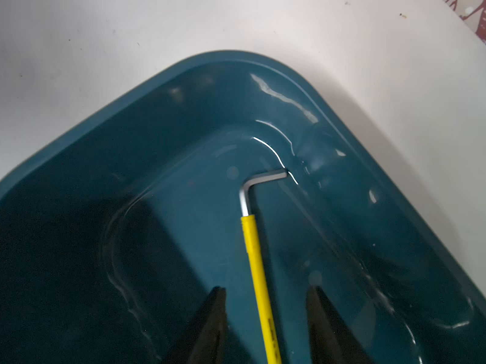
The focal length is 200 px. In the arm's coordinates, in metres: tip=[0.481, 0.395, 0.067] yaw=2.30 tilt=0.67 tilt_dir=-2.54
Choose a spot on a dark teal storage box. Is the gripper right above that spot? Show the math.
Dark teal storage box: at (67, 157)
Where the gripper would land: (259, 276)
Error right in the image ≈ -0.088 m
Error up in the image ≈ 0.056 m
Image right, in the arm's axes = (cos(yaw), sin(yaw)) = (cos(2.30), sin(2.30)) = (-0.666, 0.746)
Image up, in the arm's axes = (-sin(yaw), cos(yaw)) = (-0.746, -0.666)
Move = error right × image right + error up × image up = -0.088 × (-0.666, 0.746) + 0.056 × (-0.746, -0.666) = (0.017, -0.103) m
Goal = tip + move = (0.481, 0.395) + (0.017, -0.103) = (0.498, 0.292) m
Distance to move = √(0.017² + (-0.103)²) = 0.104 m
Lined up (within 0.02 m)? 0.104 ≥ 0.02, so no
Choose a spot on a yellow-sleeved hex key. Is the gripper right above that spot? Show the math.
Yellow-sleeved hex key: at (253, 246)
Where the gripper would land: (259, 276)
Error right in the image ≈ -0.005 m
Error up in the image ≈ 0.017 m
Image right, in the arm's axes = (cos(yaw), sin(yaw)) = (cos(2.30), sin(2.30)) = (-0.666, 0.746)
Image up, in the arm's axes = (-sin(yaw), cos(yaw)) = (-0.746, -0.666)
Move = error right × image right + error up × image up = -0.005 × (-0.666, 0.746) + 0.017 × (-0.746, -0.666) = (-0.009, -0.015) m
Goal = tip + move = (0.481, 0.395) + (-0.009, -0.015) = (0.472, 0.380) m
Distance to move = √((-0.009)² + (-0.015)²) = 0.017 m
Lined up (within 0.02 m)? 0.017 < 0.02, so yes
